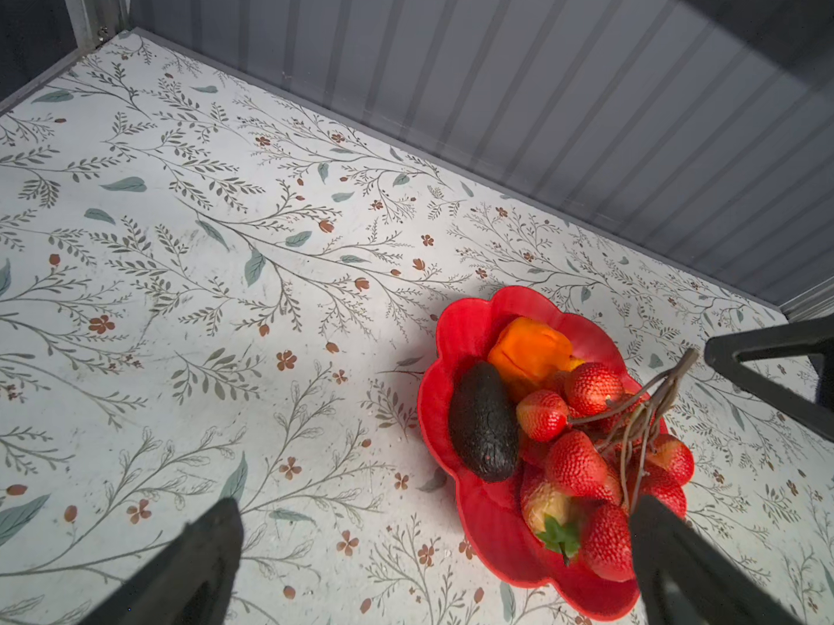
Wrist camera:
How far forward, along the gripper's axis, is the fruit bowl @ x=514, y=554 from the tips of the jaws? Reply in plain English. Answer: Ignoring sideways offset, the fruit bowl @ x=514, y=554 is ahead of the fingertips along the approach axis by 106 millimetres.
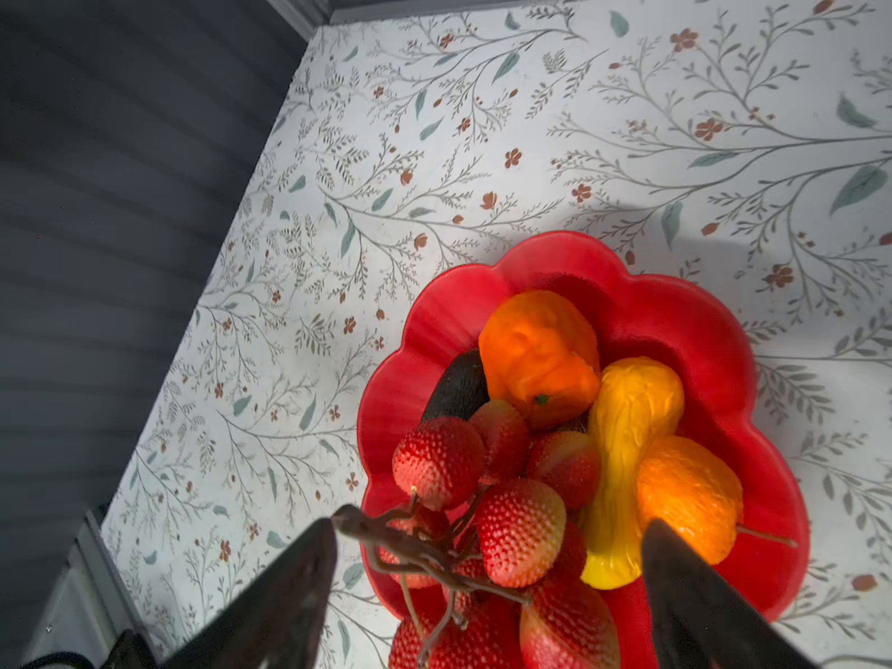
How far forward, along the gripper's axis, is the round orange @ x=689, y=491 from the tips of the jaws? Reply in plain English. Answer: Ignoring sideways offset, the round orange @ x=689, y=491 is ahead of the fingertips along the approach axis by 54 millimetres.
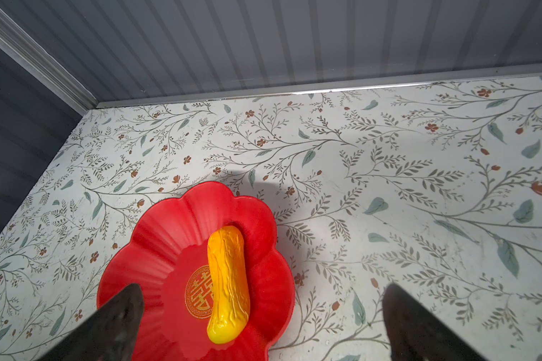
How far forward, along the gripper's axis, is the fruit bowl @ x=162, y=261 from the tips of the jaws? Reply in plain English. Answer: Ignoring sideways offset, the fruit bowl @ x=162, y=261 is ahead of the fingertips along the approach axis by 189 millimetres.
